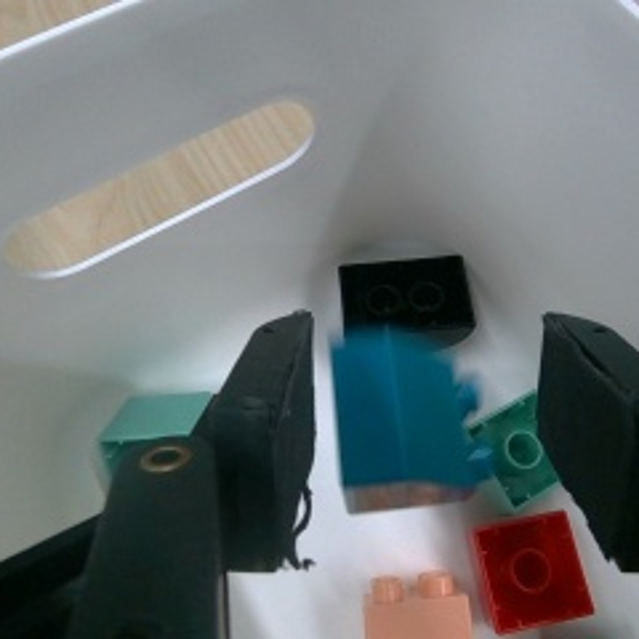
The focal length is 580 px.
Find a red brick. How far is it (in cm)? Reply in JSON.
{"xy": [531, 568], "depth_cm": 18.4}
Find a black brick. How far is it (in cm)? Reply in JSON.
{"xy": [408, 294], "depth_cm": 21.3}
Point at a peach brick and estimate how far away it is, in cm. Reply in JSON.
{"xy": [419, 605], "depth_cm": 17.0}
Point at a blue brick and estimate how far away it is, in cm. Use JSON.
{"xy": [400, 427], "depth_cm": 13.6}
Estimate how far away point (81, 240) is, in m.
0.254
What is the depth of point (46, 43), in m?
0.101
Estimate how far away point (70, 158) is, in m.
0.122
